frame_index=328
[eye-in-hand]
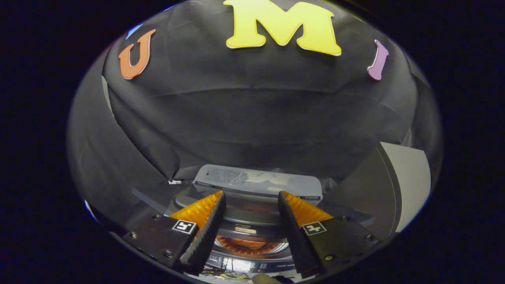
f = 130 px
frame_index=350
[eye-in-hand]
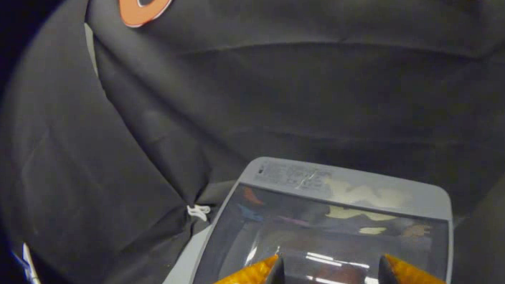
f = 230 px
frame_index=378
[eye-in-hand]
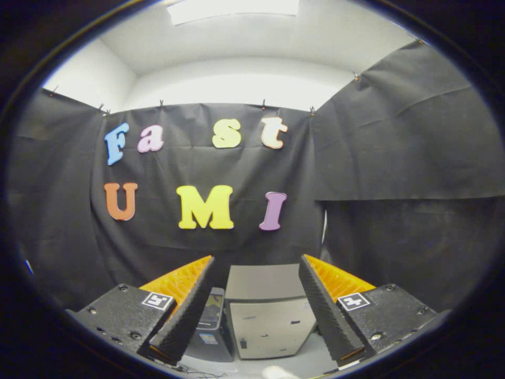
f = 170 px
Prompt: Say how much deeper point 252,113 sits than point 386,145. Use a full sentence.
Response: Subtracting the depth of point 386,145 from that of point 252,113 gives 546 mm.

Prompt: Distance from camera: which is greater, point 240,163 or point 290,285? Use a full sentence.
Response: Measured from the camera, the farther of point 240,163 and point 290,285 is point 240,163.

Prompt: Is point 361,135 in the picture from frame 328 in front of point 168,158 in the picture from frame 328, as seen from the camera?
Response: Yes.

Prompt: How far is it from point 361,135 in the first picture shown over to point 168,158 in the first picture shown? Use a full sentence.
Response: The straight-line distance between point 361,135 in the first picture shown and point 168,158 in the first picture shown is 1185 mm.

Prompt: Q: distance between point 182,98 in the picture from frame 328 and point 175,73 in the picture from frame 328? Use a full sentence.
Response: Point 182,98 in the picture from frame 328 and point 175,73 in the picture from frame 328 sit about 123 mm from each other.

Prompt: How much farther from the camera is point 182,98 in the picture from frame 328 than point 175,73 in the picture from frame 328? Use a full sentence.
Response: Point 182,98 in the picture from frame 328 is farther from the camera than point 175,73 in the picture from frame 328 by 88 mm.

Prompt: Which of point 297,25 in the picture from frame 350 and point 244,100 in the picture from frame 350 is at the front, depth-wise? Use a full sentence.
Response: In the depth comparison of point 297,25 in the picture from frame 350 and point 244,100 in the picture from frame 350, the closer one is point 297,25 in the picture from frame 350.

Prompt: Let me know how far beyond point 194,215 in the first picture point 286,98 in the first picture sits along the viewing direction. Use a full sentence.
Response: How much farther point 286,98 in the first picture is than point 194,215 in the first picture from the camera: 311 mm.

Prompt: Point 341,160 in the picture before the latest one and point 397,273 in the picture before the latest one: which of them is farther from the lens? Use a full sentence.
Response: Of point 341,160 in the picture before the latest one and point 397,273 in the picture before the latest one, the camera is farther from point 341,160 in the picture before the latest one.

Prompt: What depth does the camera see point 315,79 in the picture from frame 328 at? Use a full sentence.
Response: From where the picture was taken, point 315,79 in the picture from frame 328 is about 330 mm away.

